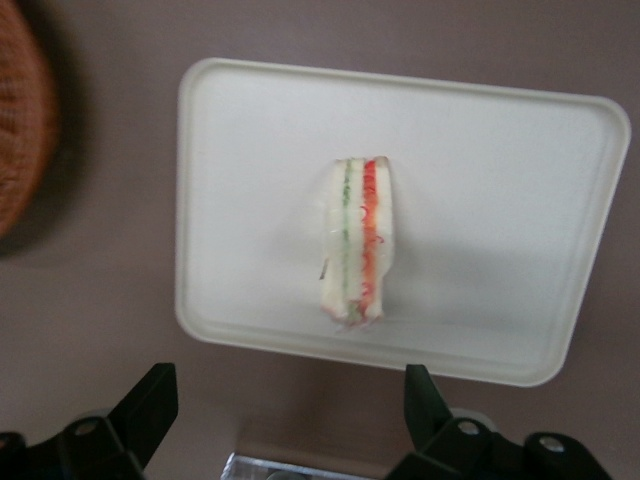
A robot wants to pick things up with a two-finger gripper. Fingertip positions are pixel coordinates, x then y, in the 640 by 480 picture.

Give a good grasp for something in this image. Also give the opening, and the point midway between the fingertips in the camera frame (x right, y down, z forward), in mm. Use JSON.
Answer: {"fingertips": [[315, 242], [403, 246]], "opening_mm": 80, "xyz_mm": [33, -1, 350]}

